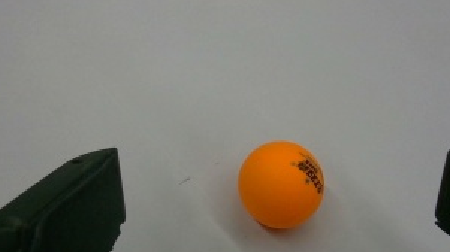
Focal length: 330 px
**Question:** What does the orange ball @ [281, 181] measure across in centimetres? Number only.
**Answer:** 3.7

